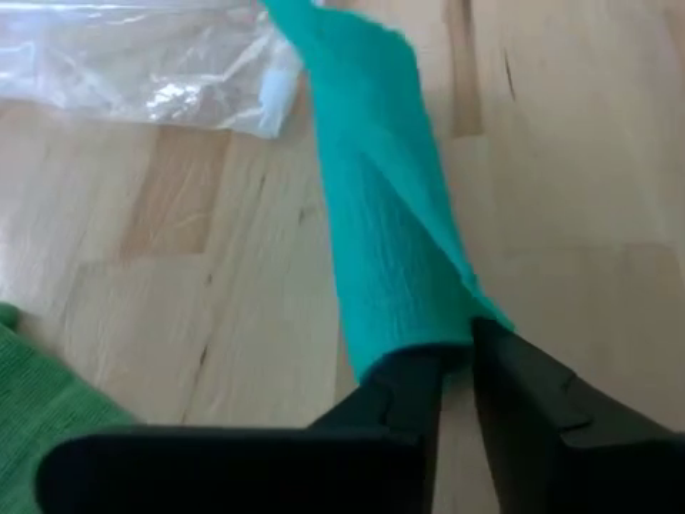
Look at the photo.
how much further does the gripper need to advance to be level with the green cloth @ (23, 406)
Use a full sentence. Moving straight along its axis, the tool tip reaches the level of the green cloth @ (23, 406) after 0.4 in.
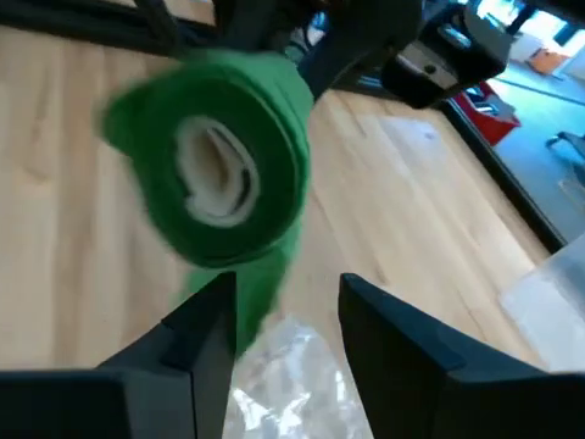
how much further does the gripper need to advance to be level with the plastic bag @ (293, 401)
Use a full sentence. Moving straight along its axis, the tool tip reaches the level of the plastic bag @ (293, 401) after 5.1 in.
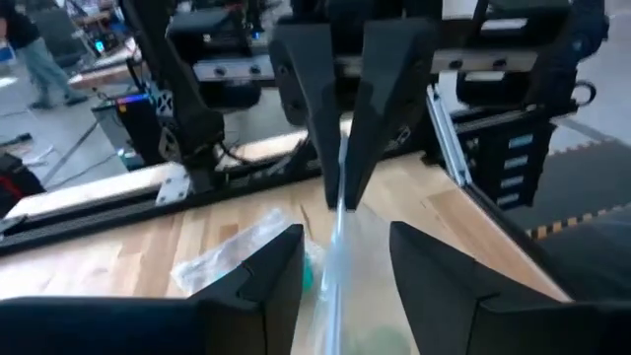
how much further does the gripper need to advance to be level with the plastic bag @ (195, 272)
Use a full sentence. Moving straight along its axis, the tool tip reaches the level of the plastic bag @ (195, 272) after 9.5 in.
